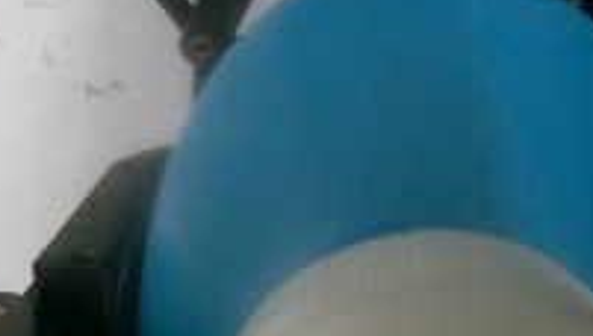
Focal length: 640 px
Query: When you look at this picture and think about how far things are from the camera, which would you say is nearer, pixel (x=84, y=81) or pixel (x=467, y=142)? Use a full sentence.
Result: Comparing pixel (x=84, y=81) with pixel (x=467, y=142), the nearer to the camera is pixel (x=467, y=142).
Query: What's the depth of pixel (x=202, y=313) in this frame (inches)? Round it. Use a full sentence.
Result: From the viewpoint of this photo, pixel (x=202, y=313) is 3 in away.
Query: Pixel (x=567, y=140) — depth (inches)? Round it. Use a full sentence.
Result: Relative to the camera, pixel (x=567, y=140) sits at a depth of 3 in.
